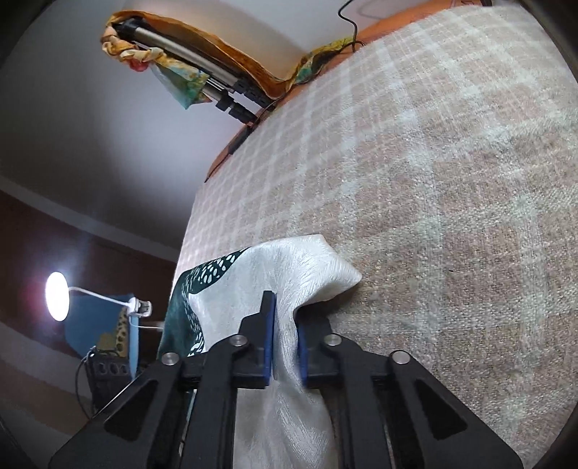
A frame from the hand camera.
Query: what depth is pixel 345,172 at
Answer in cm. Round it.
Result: 14 centimeters
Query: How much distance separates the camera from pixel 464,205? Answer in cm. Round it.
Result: 7 centimeters
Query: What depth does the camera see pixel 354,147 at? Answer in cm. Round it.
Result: 14 centimeters
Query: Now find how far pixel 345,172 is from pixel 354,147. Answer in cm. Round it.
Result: 2 centimeters
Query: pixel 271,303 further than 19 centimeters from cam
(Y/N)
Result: N
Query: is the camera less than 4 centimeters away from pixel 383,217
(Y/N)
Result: N
